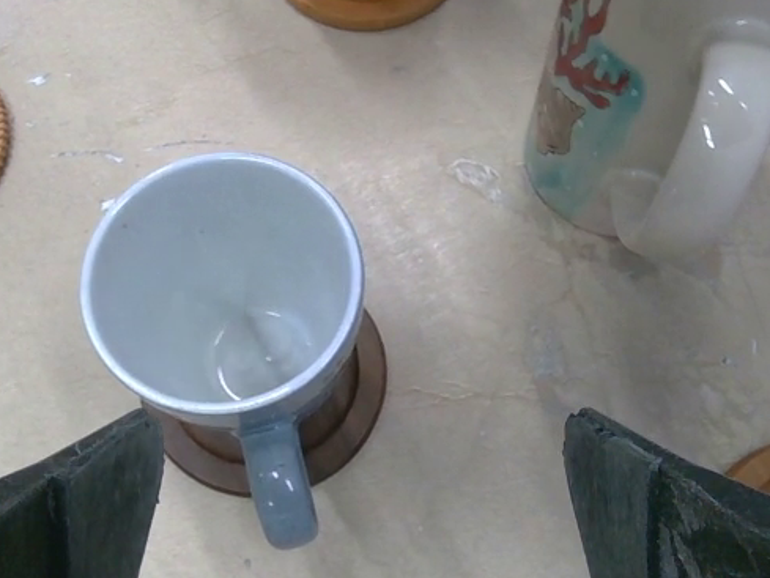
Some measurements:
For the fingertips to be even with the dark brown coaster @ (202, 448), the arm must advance 0.04 m.
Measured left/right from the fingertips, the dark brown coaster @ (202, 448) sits 0.06 m to the left.
